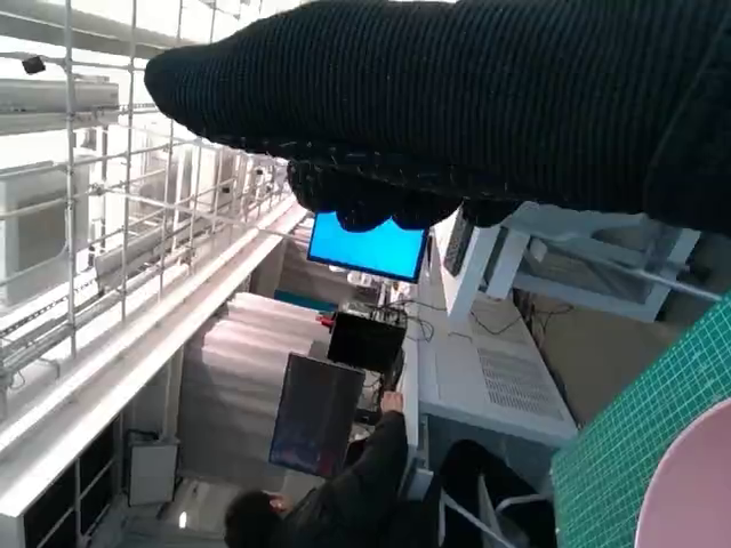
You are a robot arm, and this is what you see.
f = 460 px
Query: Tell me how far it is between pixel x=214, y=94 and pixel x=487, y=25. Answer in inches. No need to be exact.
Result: 2 inches
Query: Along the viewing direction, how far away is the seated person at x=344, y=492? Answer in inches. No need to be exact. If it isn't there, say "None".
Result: 47 inches
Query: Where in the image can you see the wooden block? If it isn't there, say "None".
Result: None
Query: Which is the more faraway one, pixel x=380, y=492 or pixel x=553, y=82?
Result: pixel x=380, y=492
